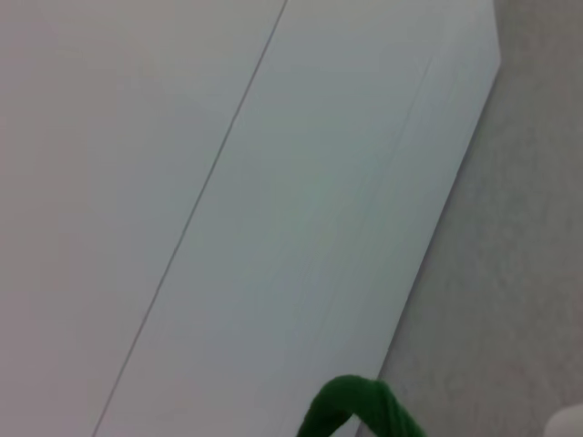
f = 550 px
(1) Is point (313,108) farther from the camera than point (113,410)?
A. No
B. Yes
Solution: B
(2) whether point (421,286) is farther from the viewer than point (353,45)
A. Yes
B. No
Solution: A
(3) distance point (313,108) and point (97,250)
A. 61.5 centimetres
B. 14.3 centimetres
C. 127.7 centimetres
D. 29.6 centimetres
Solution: D
